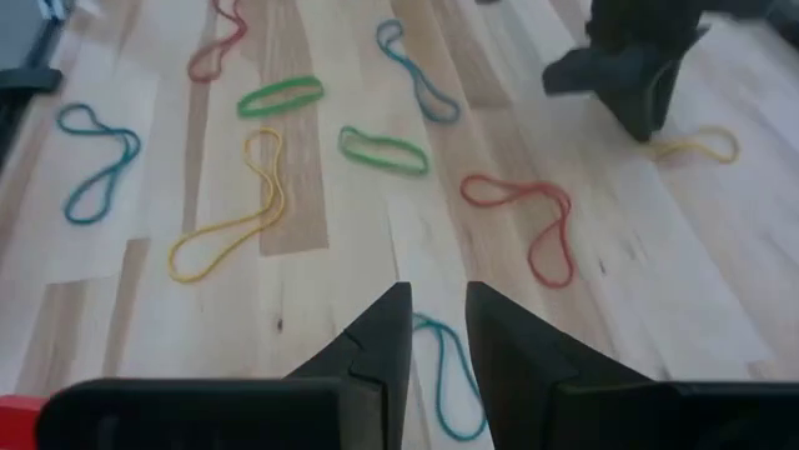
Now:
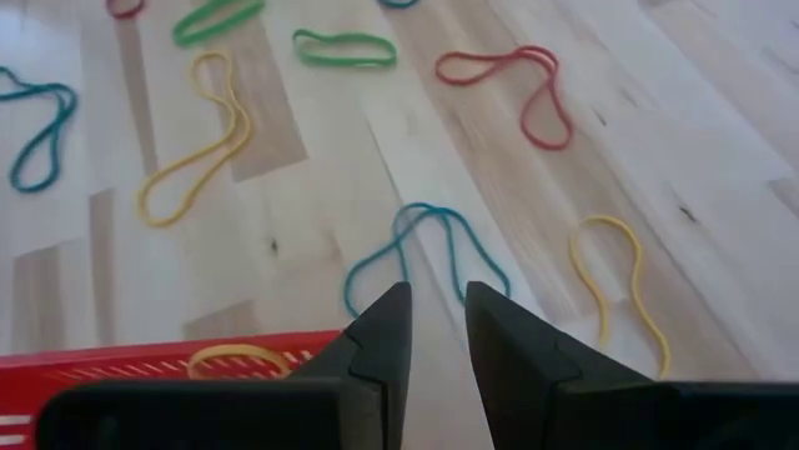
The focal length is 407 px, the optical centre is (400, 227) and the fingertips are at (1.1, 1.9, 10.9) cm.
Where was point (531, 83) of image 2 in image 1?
[544, 218]
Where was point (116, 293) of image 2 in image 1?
[128, 340]
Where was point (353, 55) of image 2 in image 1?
[390, 159]
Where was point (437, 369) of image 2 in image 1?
out of view
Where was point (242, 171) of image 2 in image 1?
[269, 246]
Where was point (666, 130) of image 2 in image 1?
[659, 290]
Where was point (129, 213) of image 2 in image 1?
[159, 264]
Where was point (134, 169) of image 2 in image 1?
[174, 223]
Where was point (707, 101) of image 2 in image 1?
[701, 270]
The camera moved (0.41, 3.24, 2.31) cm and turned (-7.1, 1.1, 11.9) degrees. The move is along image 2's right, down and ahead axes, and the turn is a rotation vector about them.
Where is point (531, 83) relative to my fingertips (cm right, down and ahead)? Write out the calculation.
In image 1: (544, 218)
Lens distortion: small
With the camera's turn undone = (544, 218) rotated by (7.1, -1.1, -11.9) degrees = (527, 139)
Parallax in y = 139 − 83 = 56 px
Pixels from centre = 139 − 227 = -88 px
Depth = (focal length × move down − pixels from centre × move ahead) / parallax = (407 × 3.24 − (-88) × 2.31) / 56 = (1318.68 − (-203.28)) / 56 = 1521.96 / 56 = 27.2 cm
Right of the camera = (x − centre x) × depth / focal length = (531 − 400) × 27.2 / 407 = 8.8 cm
Down from the camera = (y − centre y) × depth / focal length = (83 − 227) × 27.2 / 407 = -9.6 cm
From the fingertips = (right, down, depth) − fingertips = (8.8, -9.6, 27.2) − (1.1, 1.9, 10.9) = (7.7, -11.5, 16.3) cm
Between the fingers? no
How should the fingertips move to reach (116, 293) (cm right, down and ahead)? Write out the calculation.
In image 1: (128, 340)
Lens distortion: small
With the camera's turn undone = (128, 340) rotated by (7.1, -1.1, -11.9) degrees = (150, 341)
Parallax in y = 341 − 293 = 48 px
Pixels from centre = 341 − 227 = 114 px
Depth = (focal length × move down − pixels from centre × move ahead) / parallax = (407 × 3.24 − 114 × 2.31) / 48 = (1318.68 − 263.34) / 48 = 1055.34 / 48 = 22.0 cm
Right of the camera ≈ -15.5 cm
Down from the camera ≈ 3.6 cm
From the fingertips = (right, down, depth) − fingertips = (-15.5, 3.6, 22.0) − (1.1, 1.9, 10.9) = (-16.6, 1.7, 11.1) cm
Between the fingers? no
